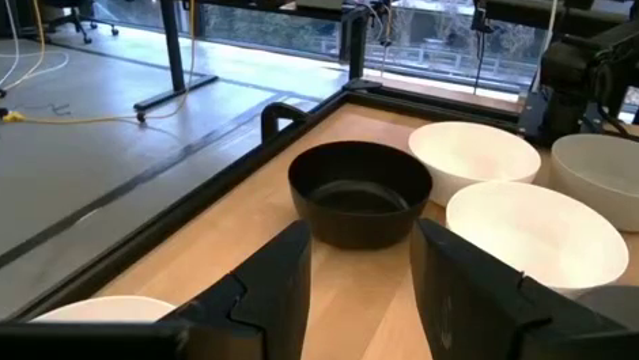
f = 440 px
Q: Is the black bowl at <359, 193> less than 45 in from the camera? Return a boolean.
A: true
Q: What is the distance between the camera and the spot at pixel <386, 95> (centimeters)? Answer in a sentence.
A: The camera is separated from the spot at pixel <386, 95> by 83.1 cm.
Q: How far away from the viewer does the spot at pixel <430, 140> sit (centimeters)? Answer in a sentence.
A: In camera coordinates, the spot at pixel <430, 140> has a depth of 62.0 cm.
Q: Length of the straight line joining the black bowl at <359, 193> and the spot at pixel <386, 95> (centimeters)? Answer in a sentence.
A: The Euclidean distance from the black bowl at <359, 193> to the spot at pixel <386, 95> measures 34.3 cm.
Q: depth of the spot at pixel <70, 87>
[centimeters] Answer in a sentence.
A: The camera is separated from the spot at pixel <70, 87> by 322.0 cm.
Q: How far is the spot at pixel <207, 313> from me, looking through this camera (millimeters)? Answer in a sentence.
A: The depth of the spot at pixel <207, 313> is 62 mm.
